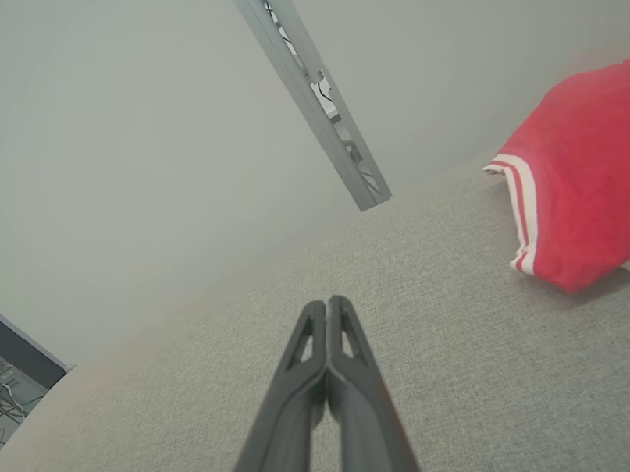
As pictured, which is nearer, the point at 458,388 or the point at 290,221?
the point at 458,388

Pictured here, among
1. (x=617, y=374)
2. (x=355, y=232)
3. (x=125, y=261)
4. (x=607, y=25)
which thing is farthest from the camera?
(x=125, y=261)

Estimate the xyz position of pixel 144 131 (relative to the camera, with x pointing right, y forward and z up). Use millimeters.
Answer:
(-317, 743, 193)

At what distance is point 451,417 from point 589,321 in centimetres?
8.2

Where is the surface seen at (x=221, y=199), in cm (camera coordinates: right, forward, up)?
(-19.1, 79.8, 7.3)

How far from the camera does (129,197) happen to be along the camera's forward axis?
2.656 ft

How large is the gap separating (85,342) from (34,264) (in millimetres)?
258

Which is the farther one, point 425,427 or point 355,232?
point 355,232

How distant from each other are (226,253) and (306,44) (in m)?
0.438

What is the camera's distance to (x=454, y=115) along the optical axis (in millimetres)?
690

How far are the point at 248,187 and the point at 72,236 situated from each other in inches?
16.62

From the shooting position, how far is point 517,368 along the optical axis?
7.07 inches

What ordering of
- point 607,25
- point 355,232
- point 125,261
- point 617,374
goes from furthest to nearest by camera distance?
point 125,261, point 607,25, point 355,232, point 617,374

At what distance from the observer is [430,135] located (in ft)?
2.328

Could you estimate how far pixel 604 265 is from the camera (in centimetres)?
19.2

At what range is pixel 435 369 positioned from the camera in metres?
0.207

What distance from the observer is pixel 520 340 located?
0.626ft

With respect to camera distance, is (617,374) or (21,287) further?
(21,287)

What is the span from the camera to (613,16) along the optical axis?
0.594 metres

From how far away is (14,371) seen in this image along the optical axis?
1335mm

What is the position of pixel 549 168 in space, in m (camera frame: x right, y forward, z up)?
(0.145, 0.239, 0.042)

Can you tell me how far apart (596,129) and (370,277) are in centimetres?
17.9

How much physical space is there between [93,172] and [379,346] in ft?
2.463
